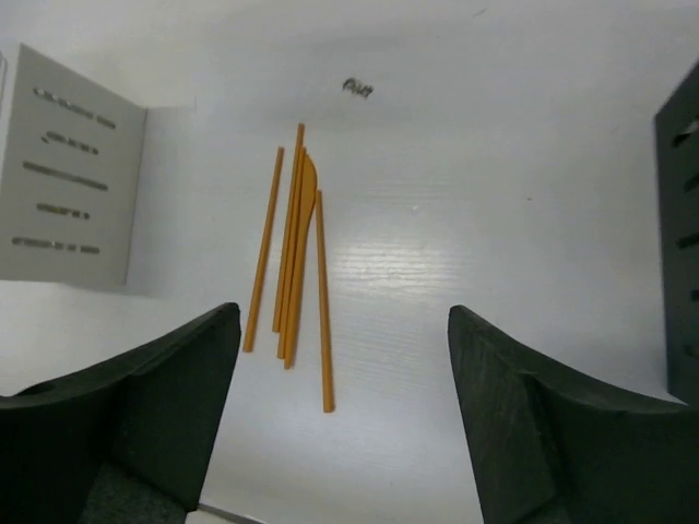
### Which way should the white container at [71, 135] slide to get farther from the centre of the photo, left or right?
left

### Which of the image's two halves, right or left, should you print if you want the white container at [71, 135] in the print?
left

